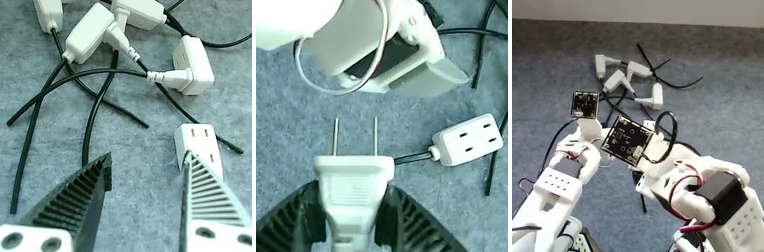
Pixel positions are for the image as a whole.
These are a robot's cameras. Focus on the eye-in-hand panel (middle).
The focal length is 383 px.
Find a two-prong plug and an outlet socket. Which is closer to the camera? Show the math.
Two-prong plug: at (351, 178), depth: about 12.1 cm
Outlet socket: at (467, 139), depth: about 28.9 cm
Depths: 12.1 < 28.9
Answer: two-prong plug
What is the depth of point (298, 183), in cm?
27.9
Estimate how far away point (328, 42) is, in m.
0.159
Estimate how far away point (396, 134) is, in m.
0.300
